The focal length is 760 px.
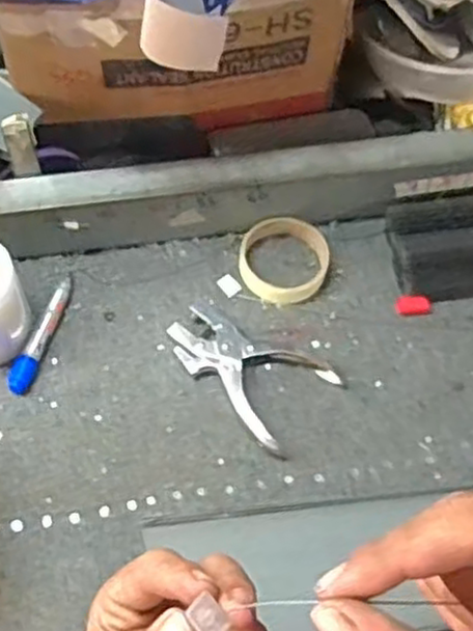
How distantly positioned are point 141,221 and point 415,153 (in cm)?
27.1

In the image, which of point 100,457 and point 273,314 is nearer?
point 100,457

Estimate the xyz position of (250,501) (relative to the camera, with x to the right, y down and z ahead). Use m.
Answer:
(0.011, 0.159, 0.647)

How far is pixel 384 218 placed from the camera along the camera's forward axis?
0.786 meters

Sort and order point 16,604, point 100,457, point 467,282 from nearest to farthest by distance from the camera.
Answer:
point 16,604 → point 100,457 → point 467,282

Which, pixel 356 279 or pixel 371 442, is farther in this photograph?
pixel 356 279

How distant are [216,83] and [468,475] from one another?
16.62 inches

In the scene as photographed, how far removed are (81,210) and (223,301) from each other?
0.162 m

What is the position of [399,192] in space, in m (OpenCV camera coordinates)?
(0.160, -0.121, 0.759)

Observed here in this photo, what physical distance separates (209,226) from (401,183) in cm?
19.5

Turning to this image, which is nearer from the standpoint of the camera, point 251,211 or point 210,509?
point 210,509

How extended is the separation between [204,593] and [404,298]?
50.8cm

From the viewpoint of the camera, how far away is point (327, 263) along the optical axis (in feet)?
2.470

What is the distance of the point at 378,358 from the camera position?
0.717 meters

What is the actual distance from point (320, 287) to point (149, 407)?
20.5 cm

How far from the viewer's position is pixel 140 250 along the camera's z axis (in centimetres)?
75.5

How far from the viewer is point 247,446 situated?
0.670 m

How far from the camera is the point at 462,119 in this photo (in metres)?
0.752

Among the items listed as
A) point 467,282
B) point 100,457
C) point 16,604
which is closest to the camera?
point 16,604

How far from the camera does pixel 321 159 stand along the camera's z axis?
726 millimetres

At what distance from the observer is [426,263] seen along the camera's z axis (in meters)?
0.734

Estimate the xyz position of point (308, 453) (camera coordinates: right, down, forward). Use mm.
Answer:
(62, 121, 670)

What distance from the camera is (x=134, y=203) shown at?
707 mm
